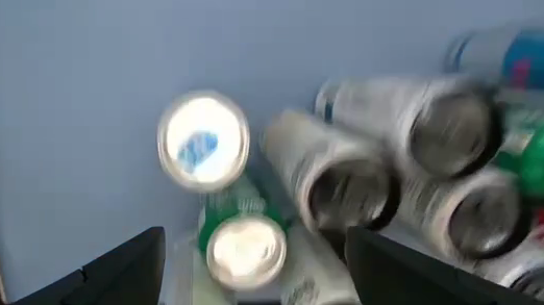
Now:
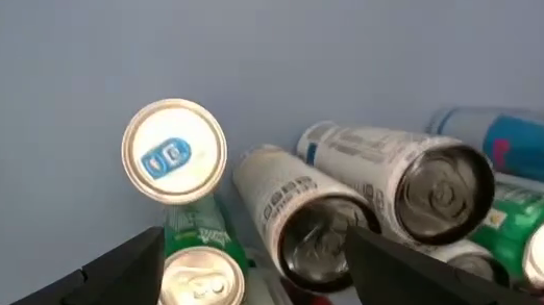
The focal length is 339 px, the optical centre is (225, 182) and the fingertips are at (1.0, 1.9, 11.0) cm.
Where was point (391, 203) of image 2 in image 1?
[406, 150]
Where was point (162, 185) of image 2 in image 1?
[197, 176]
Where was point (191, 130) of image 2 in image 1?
[214, 121]
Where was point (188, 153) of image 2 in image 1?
[215, 143]
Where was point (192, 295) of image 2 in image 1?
[241, 260]
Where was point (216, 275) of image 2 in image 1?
[259, 239]
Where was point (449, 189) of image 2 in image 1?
[462, 127]
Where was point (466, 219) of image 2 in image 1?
[482, 150]
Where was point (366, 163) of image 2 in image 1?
[378, 118]
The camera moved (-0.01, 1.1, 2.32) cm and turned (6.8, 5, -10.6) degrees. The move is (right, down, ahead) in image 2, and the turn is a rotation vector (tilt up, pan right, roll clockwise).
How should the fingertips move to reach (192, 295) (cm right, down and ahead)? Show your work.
Same point in image 1: (241, 260)
Lens distortion: small
Corrected for the turn = (241, 260) rotated by (-6.8, -5, 10.6) degrees = (193, 303)
Disparity in y = 303 - 295 = 8 px, too small to triangulate
Depth ~ 19.0 cm
Right of the camera = (x - centre x) * depth / focal length = (192 - 225) * 19.0 / 339 = -1.8 cm
Down from the camera = (y - centre y) * depth / focal length = (295 - 182) * 19.0 / 339 = 6.3 cm
From the fingertips = (right, down, depth) - fingertips = (-1.8, 6.3, 19.0) - (1.0, 1.9, 11.0) = (-2.8, 4.4, 8.0) cm
Is that point where the fingertips would close? no
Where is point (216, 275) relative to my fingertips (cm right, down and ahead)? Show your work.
Same point in image 1: (259, 239)
Lens distortion: small
Corrected for the turn = (259, 239) rotated by (-6.8, -5, 10.6) degrees = (215, 284)
Disparity in y = 284 - 275 = 9 px, too small to triangulate
Depth ~ 18.9 cm
Right of the camera = (x - centre x) * depth / focal length = (216 - 225) * 18.9 / 339 = -0.5 cm
Down from the camera = (y - centre y) * depth / focal length = (275 - 182) * 18.9 / 339 = 5.2 cm
From the fingertips = (right, down, depth) - fingertips = (-0.5, 5.2, 18.9) - (1.0, 1.9, 11.0) = (-1.5, 3.3, 7.9) cm
Is that point where the fingertips would close? no
